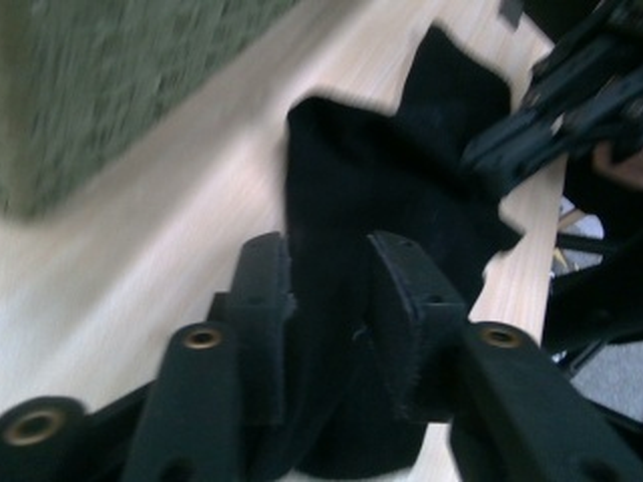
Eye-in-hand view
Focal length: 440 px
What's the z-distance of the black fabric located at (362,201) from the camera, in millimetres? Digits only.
183

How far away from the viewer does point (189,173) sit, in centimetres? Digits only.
15.1

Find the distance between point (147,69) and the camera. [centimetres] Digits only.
11.4

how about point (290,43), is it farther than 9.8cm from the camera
Yes

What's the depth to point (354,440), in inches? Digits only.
5.0

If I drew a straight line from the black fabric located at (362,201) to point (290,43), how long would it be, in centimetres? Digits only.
8.7

